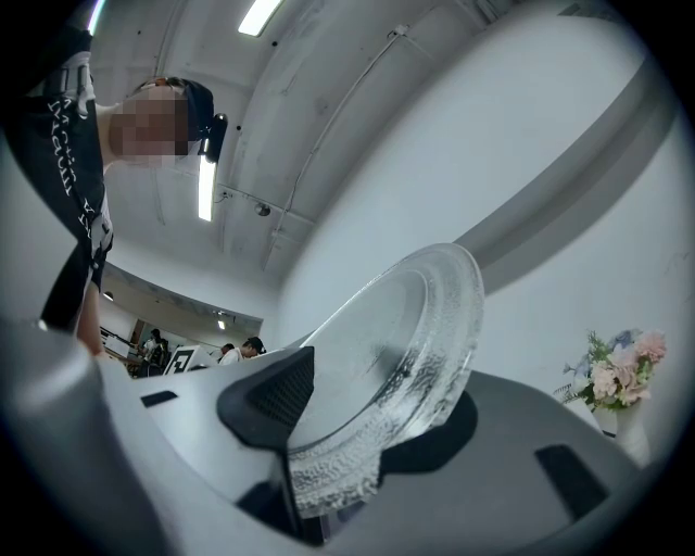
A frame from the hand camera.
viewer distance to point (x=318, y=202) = 205.5 cm
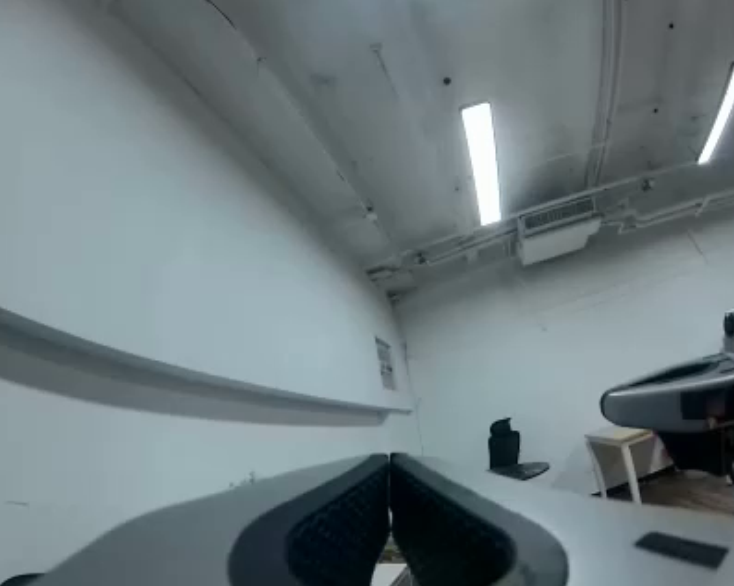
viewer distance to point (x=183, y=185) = 122.1 cm
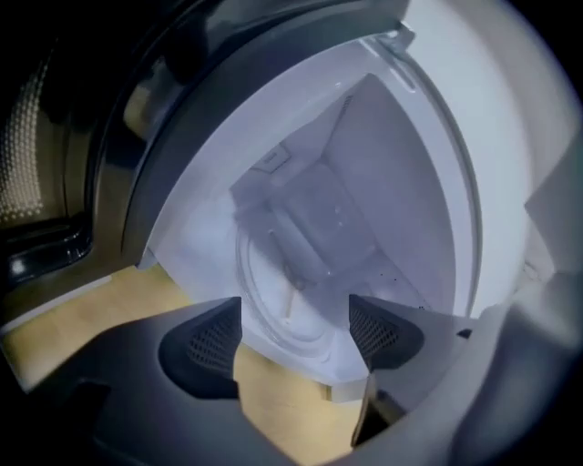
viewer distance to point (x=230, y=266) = 13.9 cm
